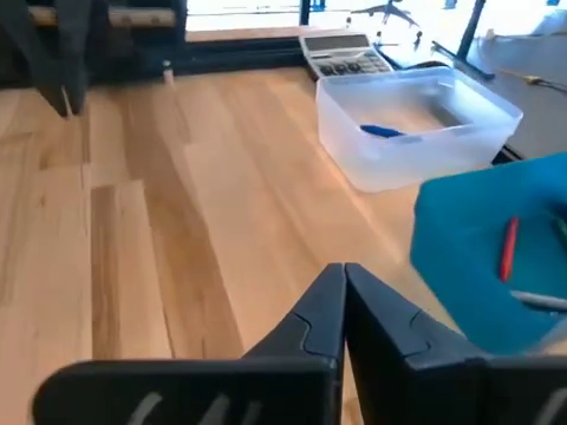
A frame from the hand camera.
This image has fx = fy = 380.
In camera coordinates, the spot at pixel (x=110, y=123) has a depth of 43.9 cm.
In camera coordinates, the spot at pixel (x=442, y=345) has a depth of 6.0 cm.
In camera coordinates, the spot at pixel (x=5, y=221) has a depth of 32.1 cm.
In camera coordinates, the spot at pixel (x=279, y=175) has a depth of 38.4 cm.
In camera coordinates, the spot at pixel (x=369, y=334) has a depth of 7.6 cm.
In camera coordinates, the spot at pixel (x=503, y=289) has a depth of 20.5 cm.
